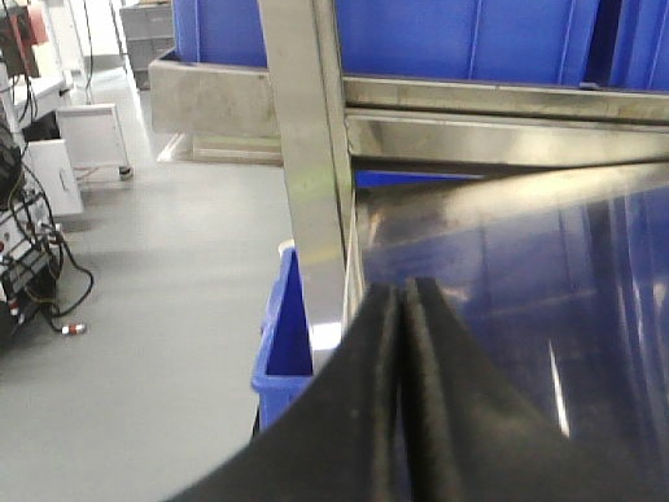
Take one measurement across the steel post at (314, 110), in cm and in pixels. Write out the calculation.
True size ≈ 6.5 cm
Endpoints: (276, 115), (343, 108)
Size in the image = sqrt((343 - 276)^2 + (115 - 108)^2) = 67 px
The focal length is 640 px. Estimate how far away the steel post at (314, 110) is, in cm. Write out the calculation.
Distance = focal length * true size / size in the image = 640 * 6.5 / 67 = 62.1 cm
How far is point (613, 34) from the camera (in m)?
0.750
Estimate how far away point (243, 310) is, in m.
1.893
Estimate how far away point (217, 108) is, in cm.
64.1
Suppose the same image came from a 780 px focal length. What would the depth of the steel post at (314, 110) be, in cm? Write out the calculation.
Distance = focal length * true size / size in the image = 780 * 6.5 / 67 = 75.7 cm
